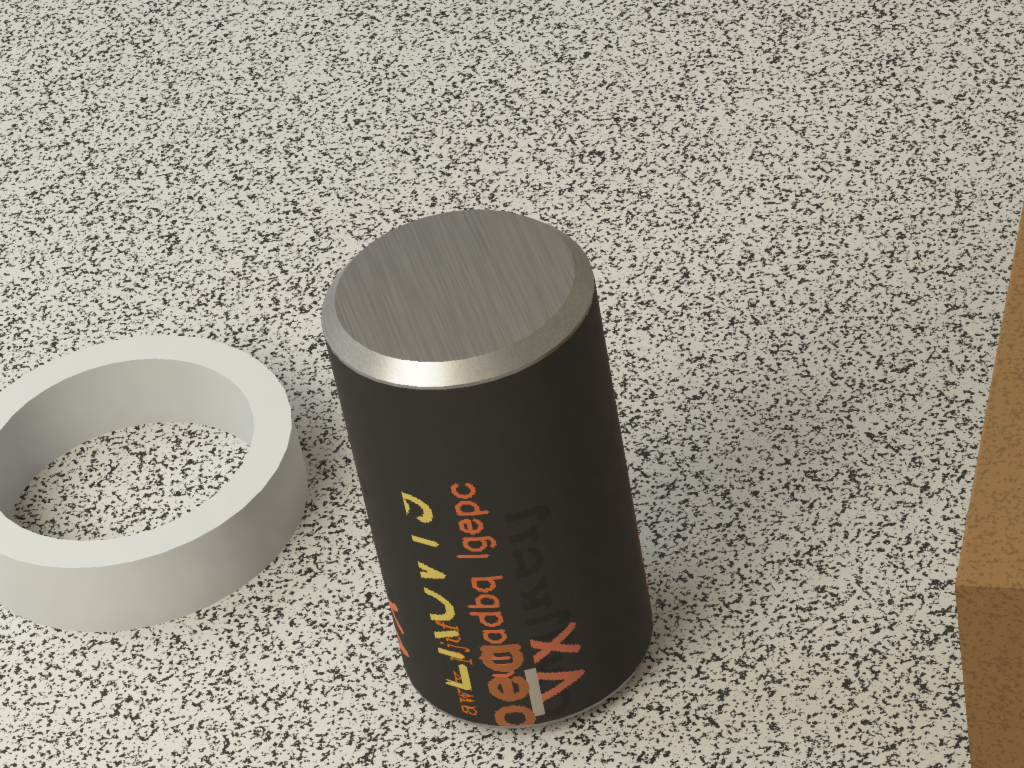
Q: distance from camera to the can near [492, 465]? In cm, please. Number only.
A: 76.8
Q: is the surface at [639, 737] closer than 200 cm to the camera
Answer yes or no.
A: Yes
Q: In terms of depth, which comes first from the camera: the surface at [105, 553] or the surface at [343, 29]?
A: surface at [105, 553]
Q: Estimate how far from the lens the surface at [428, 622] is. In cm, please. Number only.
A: 81.0
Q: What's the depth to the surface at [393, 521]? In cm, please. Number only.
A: 79.2
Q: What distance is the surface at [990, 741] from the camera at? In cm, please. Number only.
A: 76.4
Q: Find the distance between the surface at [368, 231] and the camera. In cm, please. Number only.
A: 100.3
